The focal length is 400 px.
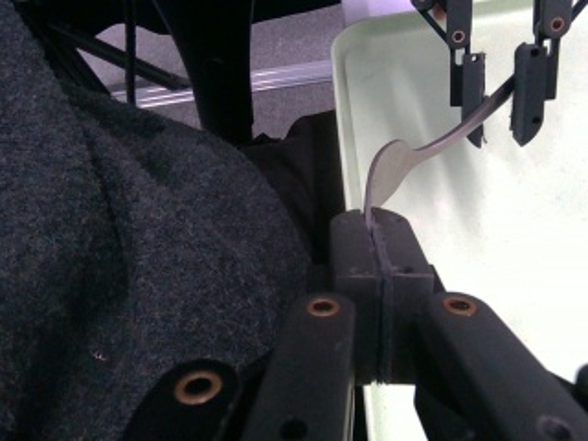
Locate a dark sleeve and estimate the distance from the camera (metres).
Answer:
[79,256], 0.170 metres

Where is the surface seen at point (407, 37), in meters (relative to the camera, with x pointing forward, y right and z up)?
(0.295, 0.086, 0.139)

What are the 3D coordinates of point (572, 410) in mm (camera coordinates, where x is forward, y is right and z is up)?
(47, 35, -24)

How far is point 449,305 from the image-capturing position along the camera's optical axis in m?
0.072

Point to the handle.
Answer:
(454,136)

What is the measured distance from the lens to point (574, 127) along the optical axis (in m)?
0.224

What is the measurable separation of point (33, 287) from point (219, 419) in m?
0.132

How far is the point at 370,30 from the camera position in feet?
0.984

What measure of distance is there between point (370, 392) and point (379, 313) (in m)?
0.110

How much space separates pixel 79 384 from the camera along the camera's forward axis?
0.167 meters

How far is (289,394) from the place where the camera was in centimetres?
5.5

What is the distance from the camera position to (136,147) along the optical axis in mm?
264

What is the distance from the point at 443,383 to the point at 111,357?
0.505 ft

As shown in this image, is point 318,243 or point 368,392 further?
point 318,243

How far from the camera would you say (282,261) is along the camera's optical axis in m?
0.244

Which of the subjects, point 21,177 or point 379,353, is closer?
point 379,353

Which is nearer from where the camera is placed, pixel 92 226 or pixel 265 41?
pixel 92 226

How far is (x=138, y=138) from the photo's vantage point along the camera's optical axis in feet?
0.885

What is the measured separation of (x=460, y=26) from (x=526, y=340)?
0.144 m
